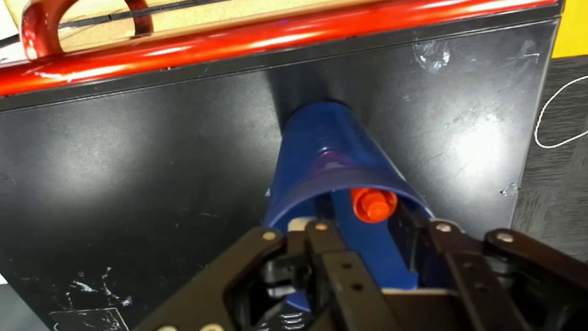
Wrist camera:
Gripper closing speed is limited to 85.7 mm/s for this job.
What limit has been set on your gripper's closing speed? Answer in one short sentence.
My gripper's closing speed is limited to 85.7 mm/s.
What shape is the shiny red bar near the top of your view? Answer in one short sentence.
It is a long, thin, rounded bar.
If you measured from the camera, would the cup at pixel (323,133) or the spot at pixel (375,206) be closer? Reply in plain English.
The spot at pixel (375,206) is closer to the camera.
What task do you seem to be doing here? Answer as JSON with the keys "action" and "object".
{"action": "grasping or handling", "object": "blue cup"}
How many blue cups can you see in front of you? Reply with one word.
One
